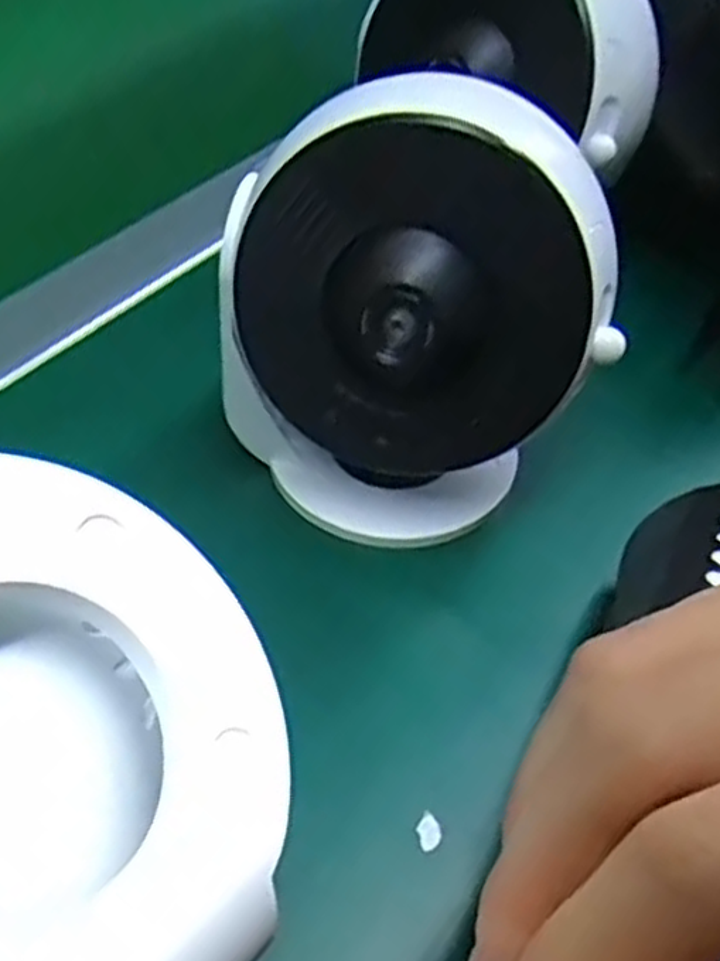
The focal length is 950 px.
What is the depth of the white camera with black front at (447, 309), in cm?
28.1
